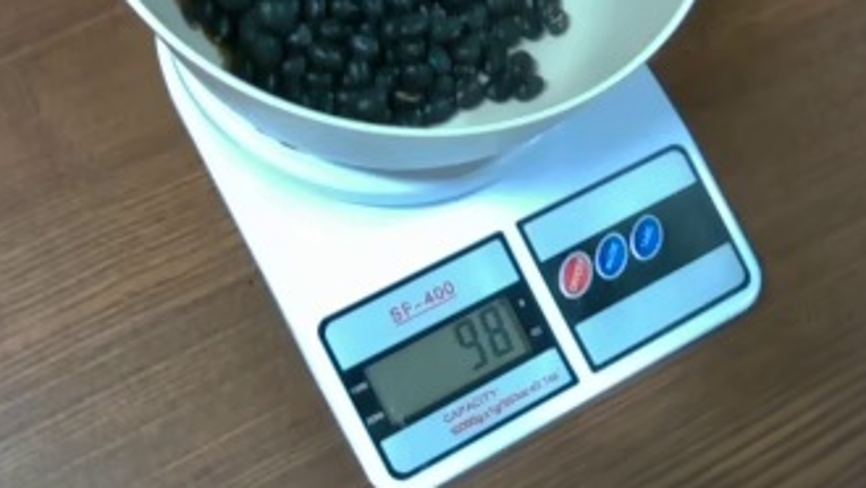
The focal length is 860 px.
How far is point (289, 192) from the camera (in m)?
0.271
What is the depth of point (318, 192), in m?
0.269
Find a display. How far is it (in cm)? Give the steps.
Location: (478, 342)
Edges: (377, 398), (518, 321)
Span in the image = √((518 - 377)² + (398 - 321)²) = 161 px
True span ≈ 5.1 cm
Depth = focal length × true span / span in the image = 860 × 5.1 / 161 = 27.2 cm
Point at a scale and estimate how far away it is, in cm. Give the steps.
Location: (492, 282)
Edges: (268, 280), (653, 77)
Span in the image = √((653 - 268)² + (280 - 77)²) = 435 px
True span ≈ 15.0 cm
Depth = focal length × true span / span in the image = 860 × 15.0 / 435 = 29.7 cm
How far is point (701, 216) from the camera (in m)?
0.294
